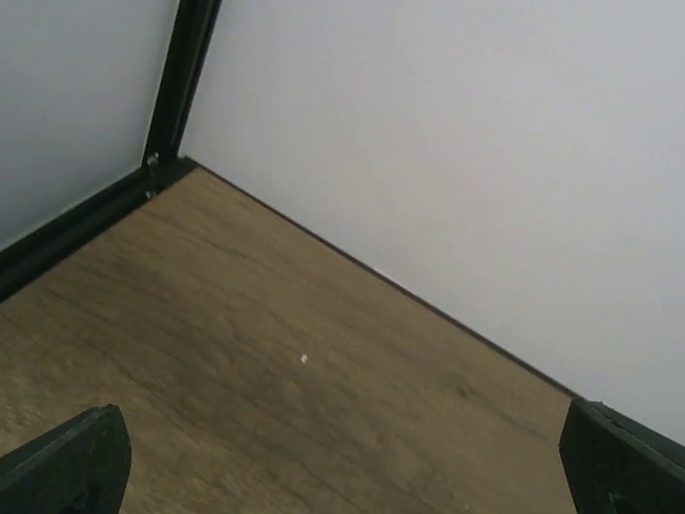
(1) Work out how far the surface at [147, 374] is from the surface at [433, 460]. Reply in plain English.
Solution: The surface at [147, 374] and the surface at [433, 460] sit about 0.252 m from each other.
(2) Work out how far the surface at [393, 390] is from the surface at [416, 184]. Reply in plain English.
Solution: The surface at [393, 390] and the surface at [416, 184] sit about 0.222 m from each other.
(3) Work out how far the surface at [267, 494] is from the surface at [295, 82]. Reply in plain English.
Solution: The surface at [267, 494] and the surface at [295, 82] sit about 0.393 m from each other.
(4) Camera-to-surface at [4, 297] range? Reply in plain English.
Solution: The surface at [4, 297] appears at a camera distance of 0.361 m.
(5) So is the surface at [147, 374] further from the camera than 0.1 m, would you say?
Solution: Yes
